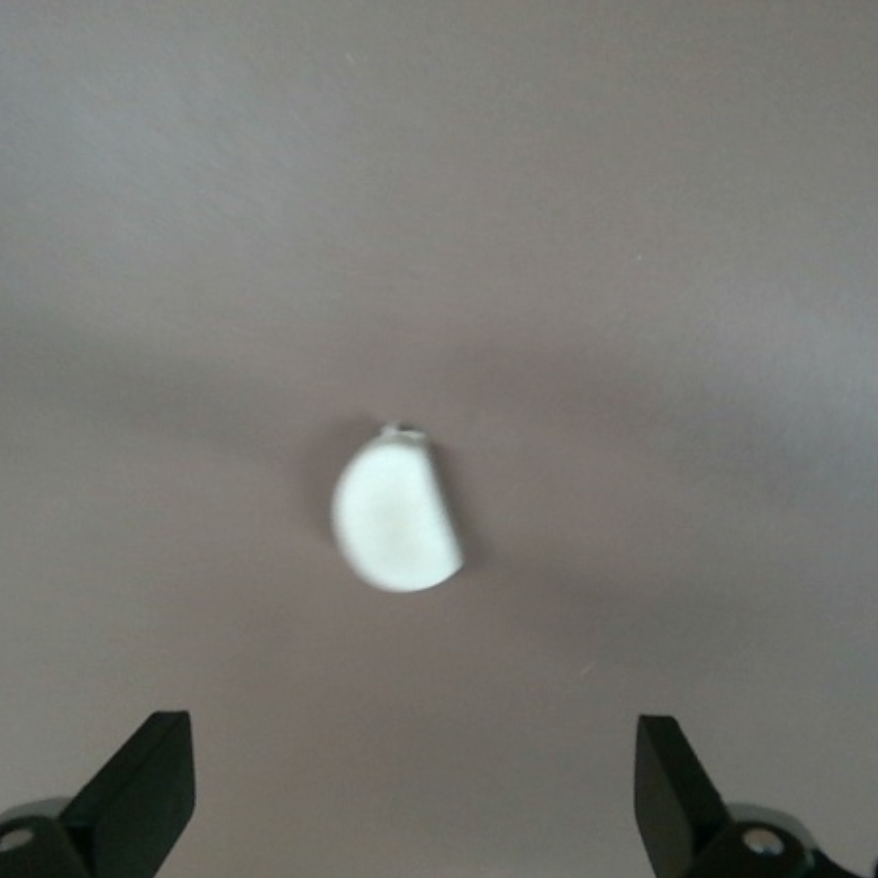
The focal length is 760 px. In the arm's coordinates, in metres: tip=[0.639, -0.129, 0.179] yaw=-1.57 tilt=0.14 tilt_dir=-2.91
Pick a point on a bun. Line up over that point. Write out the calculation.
Bun: pixel (397, 517)
Where the gripper would land: (423, 540)
Offset right in the image ~ -0.010 m
Offset up in the image ~ 0.011 m
Image right, in the arm's axes = (cos(yaw), sin(yaw)) = (cos(-1.57), sin(-1.57)) = (0.001, -1.000)
Image up, in the arm's axes = (-sin(yaw), cos(yaw)) = (1.000, 0.001)
Move = offset right * image right + offset up * image up = -0.010 * (0.001, -1.000) + 0.011 * (1.000, 0.001) = (0.011, 0.010) m
Goal = tip + move = (0.639, -0.129) + (0.011, 0.010) = (0.650, -0.119) m
Length of the move = sqrt(0.011**2 + 0.010**2) = 0.015 m
Lined up already (within 0.02 m)? 0.015 < 0.02, so yes
